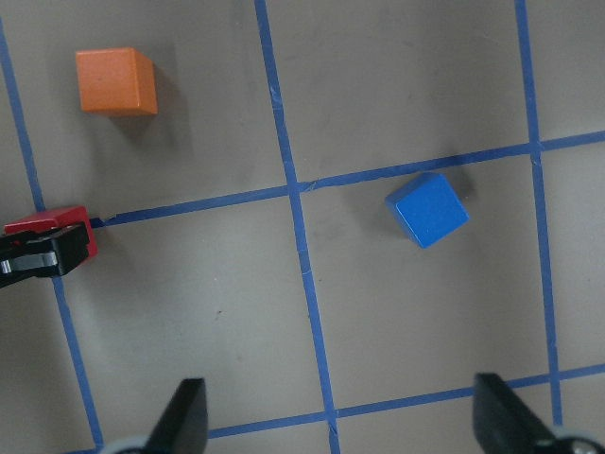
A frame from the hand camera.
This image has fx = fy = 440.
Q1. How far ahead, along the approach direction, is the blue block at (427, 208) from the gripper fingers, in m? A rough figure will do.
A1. 0.23

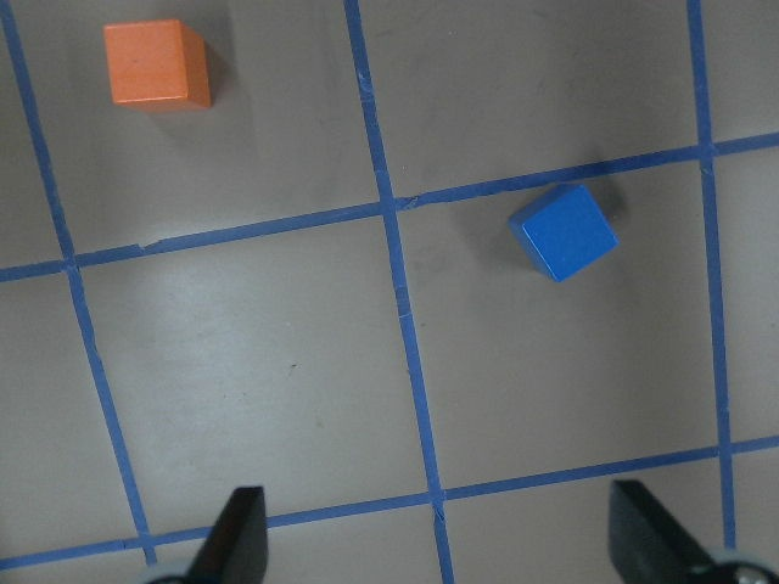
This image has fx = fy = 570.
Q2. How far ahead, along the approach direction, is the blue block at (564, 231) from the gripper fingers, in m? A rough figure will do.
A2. 0.22

